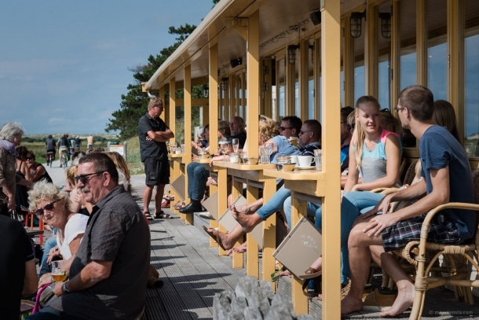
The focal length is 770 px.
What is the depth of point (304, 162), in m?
4.754
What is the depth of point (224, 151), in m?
7.420
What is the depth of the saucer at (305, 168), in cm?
474.6
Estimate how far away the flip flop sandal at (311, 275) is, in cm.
464.5
